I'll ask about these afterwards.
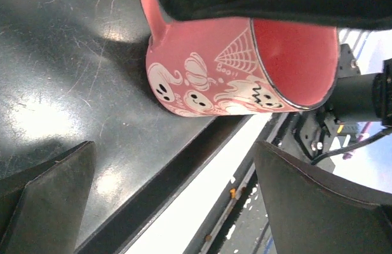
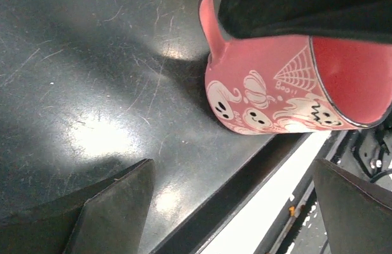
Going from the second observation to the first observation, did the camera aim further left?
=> no
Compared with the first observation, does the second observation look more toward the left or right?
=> left
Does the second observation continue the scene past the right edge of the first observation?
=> no
